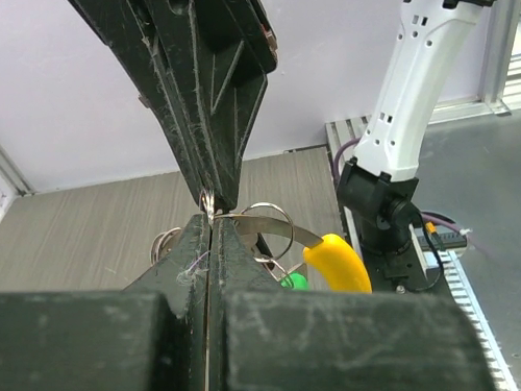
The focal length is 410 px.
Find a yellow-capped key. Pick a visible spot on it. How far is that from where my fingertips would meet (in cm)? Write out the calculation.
Where the fingertips would meet: at (207, 225), depth ≈ 14.9 cm
Yellow-capped key: at (340, 265), depth ≈ 15.9 cm
Forward = object depth - fingertip depth = 15.9 - 14.9 = 1.0 cm
Right of the fingertips ≈ 5.2 cm
Down from the fingertips ≈ 1.7 cm
Total distance = √(forward² + right² + down²) = √(1.0² + 5.2² + 1.7²) = 5.6 cm
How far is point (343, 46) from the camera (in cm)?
70.9
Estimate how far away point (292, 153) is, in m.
0.79
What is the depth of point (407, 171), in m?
0.46
